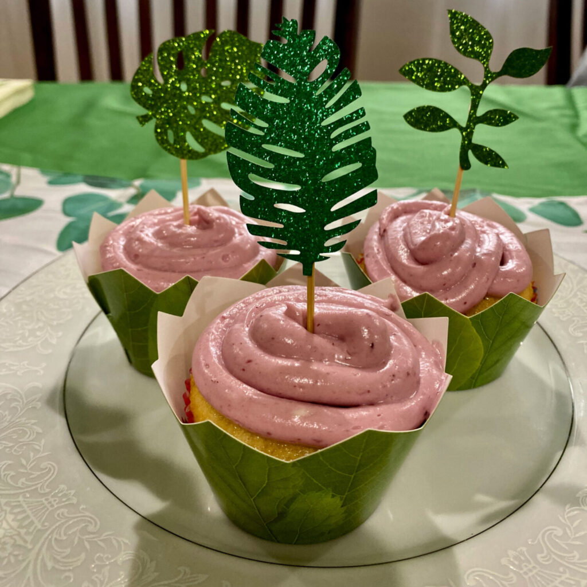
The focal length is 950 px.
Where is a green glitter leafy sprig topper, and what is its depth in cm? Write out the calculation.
Position in the image: (301, 149)
Opposite edges: (294, 20), (310, 331)
Span in pixels = sqrt((310 - 294)**2 + (331 - 20)**2) = 311 px
Physical span ~ 8.0 cm
Distance from the camera = focal length * physical span / span in pixels = 950 * 8.0 / 311 = 24.4 cm
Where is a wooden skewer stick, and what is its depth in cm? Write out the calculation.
Position in the image: (310, 302)
Opposite edges: (309, 332), (312, 264)
Span in pixels = sqrt((312 - 309)**2 + (332 - 264)**2) = 68 px
Physical span ~ 1.9 cm
Distance from the camera = focal length * physical span / span in pixels = 950 * 1.9 / 68 = 26.5 cm
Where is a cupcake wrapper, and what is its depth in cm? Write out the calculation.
Position in the image: (266, 477)
Opposite edges: (163, 315), (357, 524)
Span in pixels = sqrt((357 - 163)**2 + (524 - 315)**2) = 285 px
Physical span ~ 7.6 cm
Distance from the camera = focal length * physical span / span in pixels = 950 * 7.6 / 285 = 25.3 cm
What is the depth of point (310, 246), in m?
0.250
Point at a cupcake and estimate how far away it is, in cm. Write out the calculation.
Position in the image: (298, 401)
Opposite edges: (155, 364), (418, 434)
Span in pixels = sqrt((418 - 155)**2 + (434 - 364)**2) = 272 px
Physical span ~ 7.3 cm
Distance from the camera = focal length * physical span / span in pixels = 950 * 7.3 / 272 = 25.5 cm
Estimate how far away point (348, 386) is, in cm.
24.9
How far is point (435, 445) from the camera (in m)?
0.301
